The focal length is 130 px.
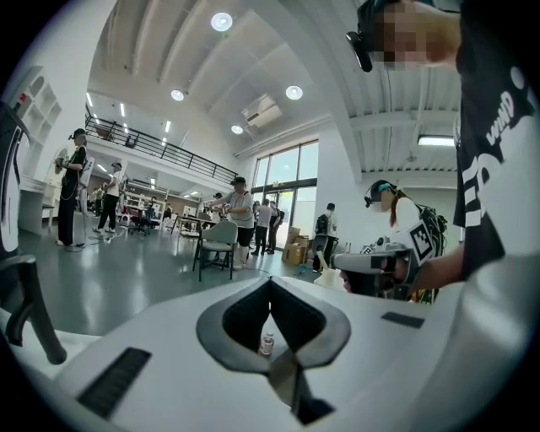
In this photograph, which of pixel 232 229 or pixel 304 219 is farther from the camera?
pixel 304 219

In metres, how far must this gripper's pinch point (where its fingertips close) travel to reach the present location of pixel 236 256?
2.330

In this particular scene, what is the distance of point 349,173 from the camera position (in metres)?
3.055

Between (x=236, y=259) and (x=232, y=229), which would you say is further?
(x=236, y=259)

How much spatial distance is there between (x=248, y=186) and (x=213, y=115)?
3.951 m

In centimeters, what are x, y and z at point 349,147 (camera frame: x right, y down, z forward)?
(135.9, -113.3, 178.1)

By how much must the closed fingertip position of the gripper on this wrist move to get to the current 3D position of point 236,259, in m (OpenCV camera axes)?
(-0.600, 0.775, 2.105)

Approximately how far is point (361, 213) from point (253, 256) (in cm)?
298.3

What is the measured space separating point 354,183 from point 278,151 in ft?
12.250

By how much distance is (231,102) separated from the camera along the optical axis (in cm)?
414.7

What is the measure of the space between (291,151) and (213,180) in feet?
12.355

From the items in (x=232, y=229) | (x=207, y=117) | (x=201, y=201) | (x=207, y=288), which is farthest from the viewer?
(x=201, y=201)

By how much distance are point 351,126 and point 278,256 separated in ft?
11.592

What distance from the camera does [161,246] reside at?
218.9 cm

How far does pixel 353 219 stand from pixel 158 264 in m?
3.998

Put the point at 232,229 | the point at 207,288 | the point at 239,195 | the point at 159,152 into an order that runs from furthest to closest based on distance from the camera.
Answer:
the point at 159,152, the point at 239,195, the point at 232,229, the point at 207,288

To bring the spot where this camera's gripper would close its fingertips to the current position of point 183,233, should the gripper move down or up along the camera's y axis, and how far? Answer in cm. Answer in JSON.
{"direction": "down", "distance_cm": 28.9}

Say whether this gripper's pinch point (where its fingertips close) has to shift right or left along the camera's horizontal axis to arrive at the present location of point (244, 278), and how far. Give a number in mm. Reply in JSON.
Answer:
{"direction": "left", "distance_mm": 375}

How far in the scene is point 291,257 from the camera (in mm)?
3159

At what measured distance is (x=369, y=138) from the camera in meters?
1.666

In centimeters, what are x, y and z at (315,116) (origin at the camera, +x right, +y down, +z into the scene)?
(167.0, -353.9, 378.4)

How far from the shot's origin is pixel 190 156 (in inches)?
196.31

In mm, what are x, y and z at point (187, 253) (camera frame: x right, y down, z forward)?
(-1666, 807, 2286)

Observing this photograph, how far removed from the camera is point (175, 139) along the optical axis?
5.219 metres

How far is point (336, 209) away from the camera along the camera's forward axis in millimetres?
3175

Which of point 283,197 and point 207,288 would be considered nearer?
point 207,288

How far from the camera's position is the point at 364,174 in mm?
2780
